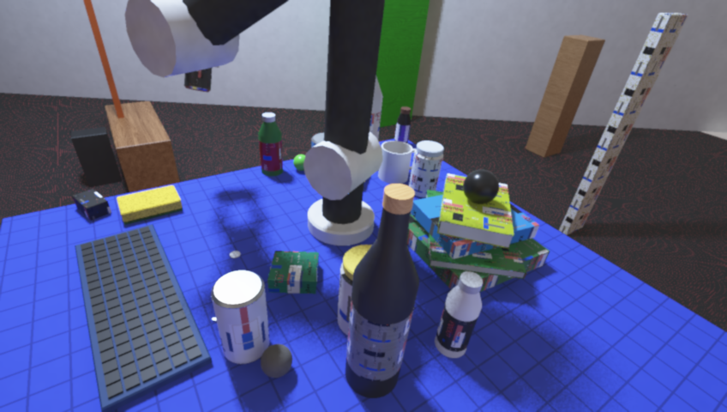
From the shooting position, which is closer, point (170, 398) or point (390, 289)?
point (390, 289)

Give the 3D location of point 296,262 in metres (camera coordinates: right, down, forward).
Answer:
(-0.119, 0.099, 0.662)

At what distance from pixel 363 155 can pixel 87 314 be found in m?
0.50

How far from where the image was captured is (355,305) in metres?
0.43

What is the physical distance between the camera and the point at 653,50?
5.079 ft

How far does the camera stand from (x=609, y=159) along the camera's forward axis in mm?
1877

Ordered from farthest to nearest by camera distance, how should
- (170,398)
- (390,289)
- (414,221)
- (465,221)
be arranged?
(414,221) > (465,221) > (170,398) > (390,289)

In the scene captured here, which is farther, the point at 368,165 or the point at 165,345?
the point at 368,165

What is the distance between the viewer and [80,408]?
460mm

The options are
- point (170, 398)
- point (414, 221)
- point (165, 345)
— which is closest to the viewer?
point (170, 398)

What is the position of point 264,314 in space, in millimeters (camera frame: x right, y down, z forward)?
(-134, 146, 505)

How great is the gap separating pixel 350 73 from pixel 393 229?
1.064 ft

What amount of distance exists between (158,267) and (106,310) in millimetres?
101

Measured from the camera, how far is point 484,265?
0.66 meters

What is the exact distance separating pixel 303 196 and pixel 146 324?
438mm

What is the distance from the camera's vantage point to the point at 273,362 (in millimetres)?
491

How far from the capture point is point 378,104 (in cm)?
97.7

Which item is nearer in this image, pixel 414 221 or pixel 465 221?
pixel 465 221

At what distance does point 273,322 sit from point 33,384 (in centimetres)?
30.5

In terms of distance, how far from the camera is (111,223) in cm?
75.9

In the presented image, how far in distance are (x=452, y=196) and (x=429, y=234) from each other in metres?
0.09

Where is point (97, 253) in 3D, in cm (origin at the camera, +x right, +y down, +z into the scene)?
(-47.0, 8.4, 66.1)

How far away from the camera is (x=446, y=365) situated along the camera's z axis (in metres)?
0.55
